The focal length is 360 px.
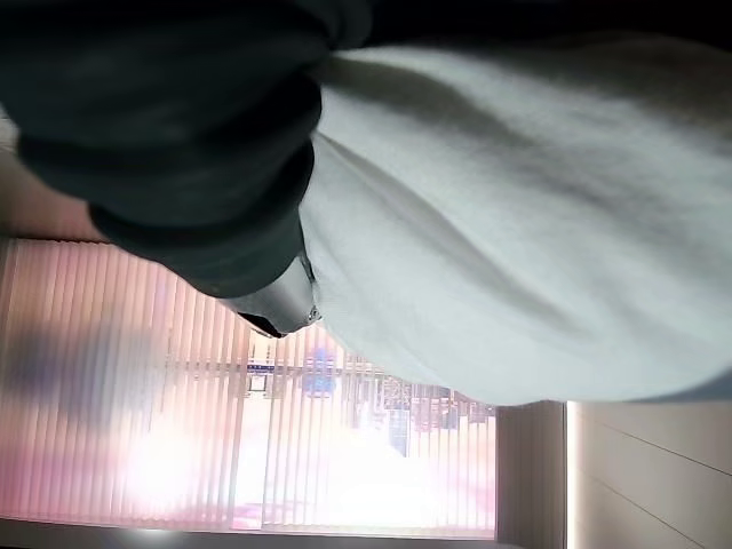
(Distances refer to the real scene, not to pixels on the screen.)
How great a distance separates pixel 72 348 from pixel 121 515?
2.504 ft

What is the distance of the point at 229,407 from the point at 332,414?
466mm

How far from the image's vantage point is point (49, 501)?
155.7 centimetres

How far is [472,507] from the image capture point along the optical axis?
1.659m

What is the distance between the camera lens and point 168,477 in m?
1.596

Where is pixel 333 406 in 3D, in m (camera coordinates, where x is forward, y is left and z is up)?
(1.656, 0.074, -0.532)

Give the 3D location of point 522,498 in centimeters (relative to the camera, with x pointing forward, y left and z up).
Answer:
(156.1, -74.6, -89.6)

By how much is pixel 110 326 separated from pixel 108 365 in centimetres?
17.2

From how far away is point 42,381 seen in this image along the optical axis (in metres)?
1.578

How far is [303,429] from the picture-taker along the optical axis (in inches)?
64.74

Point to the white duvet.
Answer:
(514,229)

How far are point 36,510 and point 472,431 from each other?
77.55 inches

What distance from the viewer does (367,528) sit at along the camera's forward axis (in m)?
1.618

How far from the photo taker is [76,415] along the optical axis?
1.581 m

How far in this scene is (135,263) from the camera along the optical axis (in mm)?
1619
